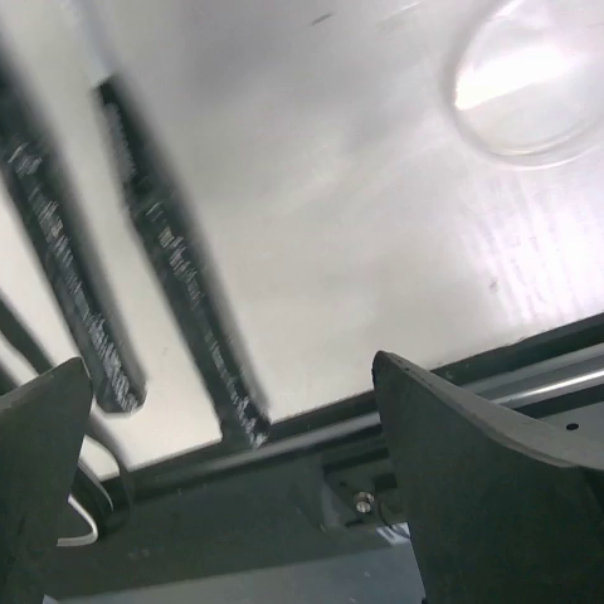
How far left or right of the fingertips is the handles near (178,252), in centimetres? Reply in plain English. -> Estimate: 2.4 centimetres to the left.
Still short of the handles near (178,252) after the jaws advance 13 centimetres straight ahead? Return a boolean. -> false
